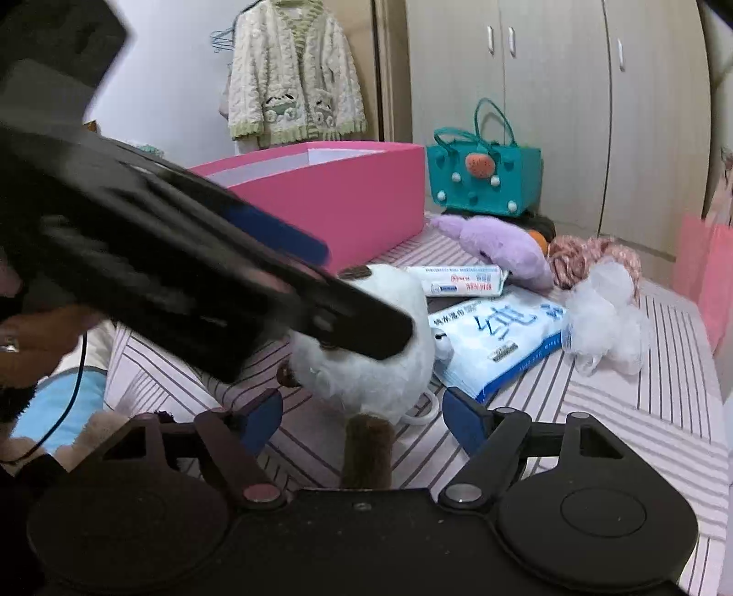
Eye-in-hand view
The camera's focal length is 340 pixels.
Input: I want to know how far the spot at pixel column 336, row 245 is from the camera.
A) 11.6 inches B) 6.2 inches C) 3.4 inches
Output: A
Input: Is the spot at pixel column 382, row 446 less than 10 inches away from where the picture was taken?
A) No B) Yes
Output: B
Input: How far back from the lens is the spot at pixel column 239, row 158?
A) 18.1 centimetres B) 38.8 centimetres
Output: B
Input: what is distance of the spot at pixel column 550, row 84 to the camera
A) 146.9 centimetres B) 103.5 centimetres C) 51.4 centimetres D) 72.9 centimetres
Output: D
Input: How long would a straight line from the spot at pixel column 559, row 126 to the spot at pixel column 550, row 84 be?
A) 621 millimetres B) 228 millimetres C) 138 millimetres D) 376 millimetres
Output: C
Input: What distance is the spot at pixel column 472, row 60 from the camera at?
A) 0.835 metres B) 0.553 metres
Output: A
